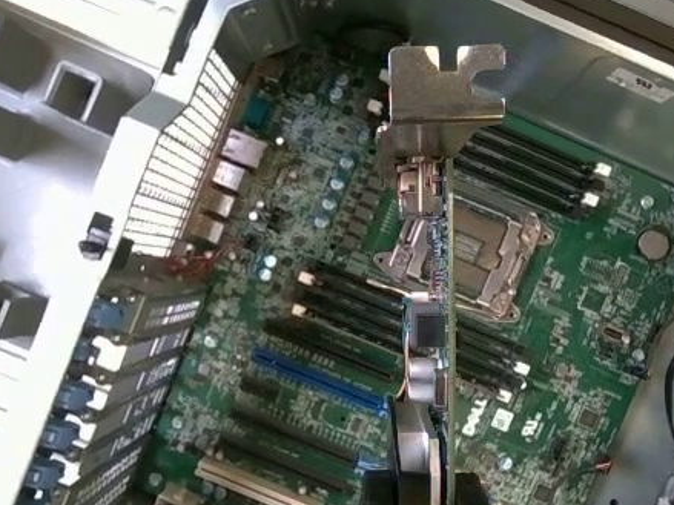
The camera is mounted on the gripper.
The point at (188, 372) has a depth from the camera of 398 millimeters.
The gpu at (427, 346) appears at a camera distance of 153 millimeters.
The distance between the lens and the point at (441, 370) is 148 millimeters.
As far as I can tell, the point at (105, 415) is 304 millimeters from the camera.
The point at (218, 405) appears at a camera distance of 396 millimeters.
The distance from the camera to the point at (551, 303) is 385 millimeters.
